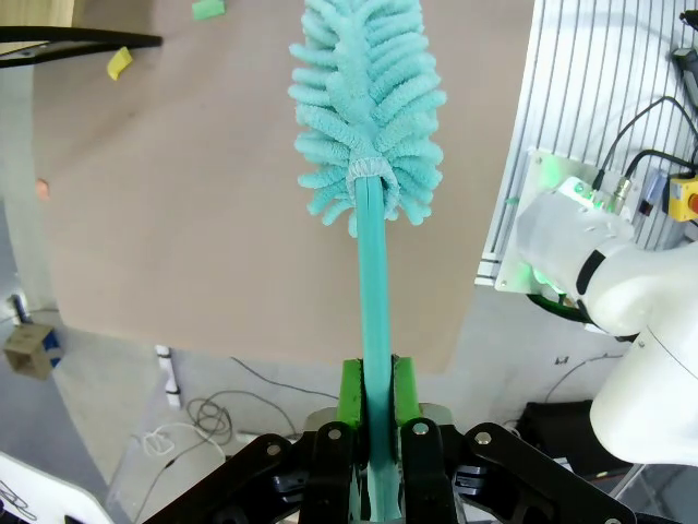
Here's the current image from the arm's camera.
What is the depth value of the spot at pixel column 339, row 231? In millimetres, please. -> 448 mm
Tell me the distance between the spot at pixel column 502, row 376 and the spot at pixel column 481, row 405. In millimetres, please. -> 192 mm
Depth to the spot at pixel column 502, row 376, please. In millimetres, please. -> 1673 mm
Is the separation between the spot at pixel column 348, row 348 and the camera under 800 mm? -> yes
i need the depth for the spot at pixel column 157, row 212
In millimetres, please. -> 431 mm
